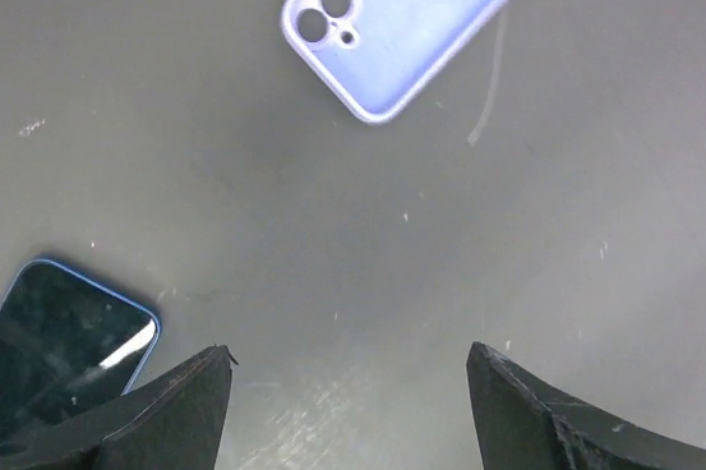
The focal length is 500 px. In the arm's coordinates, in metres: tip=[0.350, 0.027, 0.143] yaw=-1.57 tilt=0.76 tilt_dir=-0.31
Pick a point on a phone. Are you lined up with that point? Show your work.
Phone: at (65, 346)
Where the gripper would land if lowered vertically: (284, 293)
Gap right in the image ≈ -0.110 m
Gap up in the image ≈ -0.021 m
Image right, in the arm's axes = (cos(yaw), sin(yaw)) = (cos(-1.57), sin(-1.57)) = (0.001, -1.000)
Image up, in the arm's axes = (-sin(yaw), cos(yaw)) = (1.000, 0.001)
Move = gap right * image right + gap up * image up = -0.110 * (0.001, -1.000) + (-0.021) * (1.000, 0.001) = (-0.021, 0.110) m
New position = tip + move = (0.350, 0.027) + (-0.021, 0.110) = (0.329, 0.137) m
Distance to move = sqrt((-0.021)^2 + 0.110^2) = 0.112 m
Lined up (within 0.02 m)? 0.112 >= 0.02, so no
